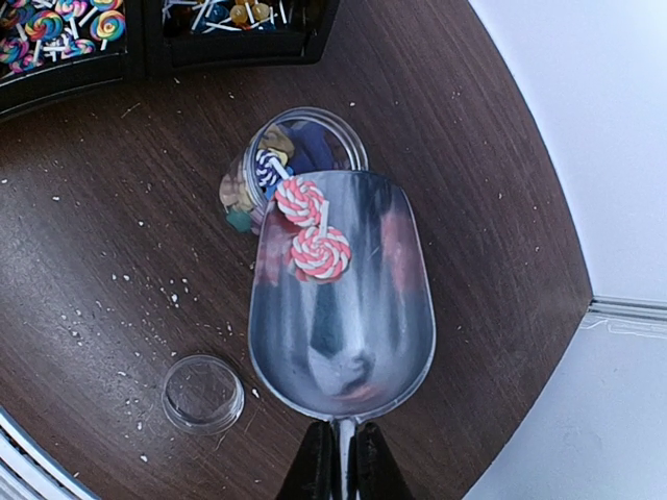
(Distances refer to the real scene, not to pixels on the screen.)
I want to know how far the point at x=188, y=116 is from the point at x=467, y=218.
~30.5 centimetres
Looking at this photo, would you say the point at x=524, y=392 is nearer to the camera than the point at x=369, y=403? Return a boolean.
False
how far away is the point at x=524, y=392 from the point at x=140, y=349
~50.7 centimetres
